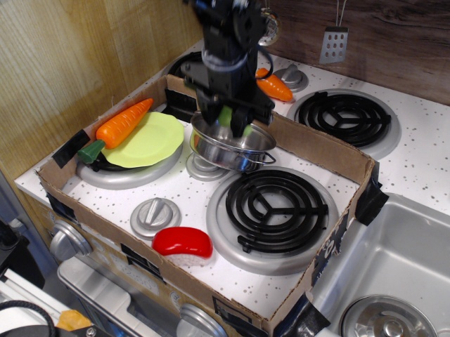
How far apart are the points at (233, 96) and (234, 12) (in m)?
0.106
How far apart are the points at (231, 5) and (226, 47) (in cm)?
5.0
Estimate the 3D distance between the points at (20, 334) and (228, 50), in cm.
25.1
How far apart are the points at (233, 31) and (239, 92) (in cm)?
7.9
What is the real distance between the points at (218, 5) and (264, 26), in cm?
8.0
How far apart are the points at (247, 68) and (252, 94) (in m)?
0.024
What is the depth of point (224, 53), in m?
0.349
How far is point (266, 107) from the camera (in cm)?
39.4
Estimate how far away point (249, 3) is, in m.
0.304
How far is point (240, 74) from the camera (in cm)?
38.6
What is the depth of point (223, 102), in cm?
42.6
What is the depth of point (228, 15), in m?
0.302
